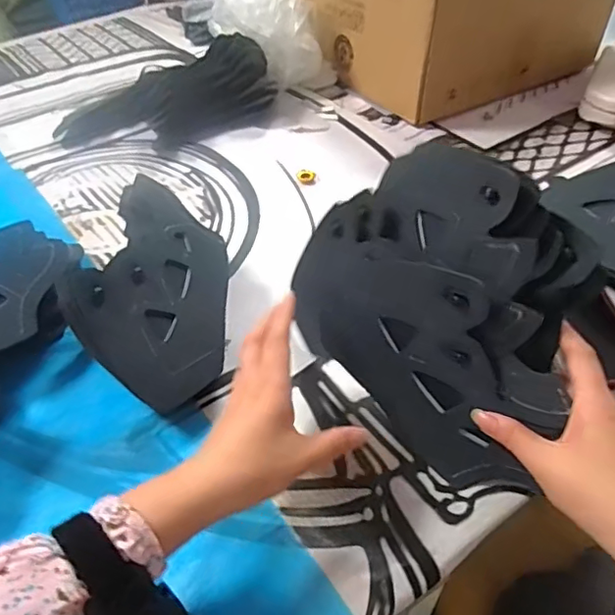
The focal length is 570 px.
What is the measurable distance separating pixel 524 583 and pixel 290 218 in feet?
1.53

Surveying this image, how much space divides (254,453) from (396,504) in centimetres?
13.0

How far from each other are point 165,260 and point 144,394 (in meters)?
0.12

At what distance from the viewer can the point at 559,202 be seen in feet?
1.88

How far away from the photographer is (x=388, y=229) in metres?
0.43

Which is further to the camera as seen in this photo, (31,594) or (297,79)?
(297,79)

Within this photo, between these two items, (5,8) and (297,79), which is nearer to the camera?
(297,79)

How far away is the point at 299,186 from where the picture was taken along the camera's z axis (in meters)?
0.67

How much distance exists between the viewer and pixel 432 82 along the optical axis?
0.70m

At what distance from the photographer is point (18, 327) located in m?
0.45

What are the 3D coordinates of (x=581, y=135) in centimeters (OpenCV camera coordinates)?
(33.2, -20.7, 72.3)

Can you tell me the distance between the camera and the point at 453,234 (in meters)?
0.41

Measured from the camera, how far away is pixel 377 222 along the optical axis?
438 mm

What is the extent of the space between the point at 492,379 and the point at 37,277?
377 millimetres

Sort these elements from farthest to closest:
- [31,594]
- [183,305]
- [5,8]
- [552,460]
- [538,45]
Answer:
1. [5,8]
2. [538,45]
3. [183,305]
4. [552,460]
5. [31,594]

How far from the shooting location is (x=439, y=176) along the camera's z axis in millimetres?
422

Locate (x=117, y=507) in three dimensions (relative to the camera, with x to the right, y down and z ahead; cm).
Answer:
(-10.1, 10.6, 29.2)

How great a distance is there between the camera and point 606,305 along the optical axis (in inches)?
20.14

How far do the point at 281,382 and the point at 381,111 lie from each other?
52.2 centimetres

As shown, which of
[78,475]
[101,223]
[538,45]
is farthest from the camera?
[538,45]

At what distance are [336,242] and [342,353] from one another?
85mm

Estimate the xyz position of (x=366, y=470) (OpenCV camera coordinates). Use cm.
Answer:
(4.4, 12.2, 42.1)
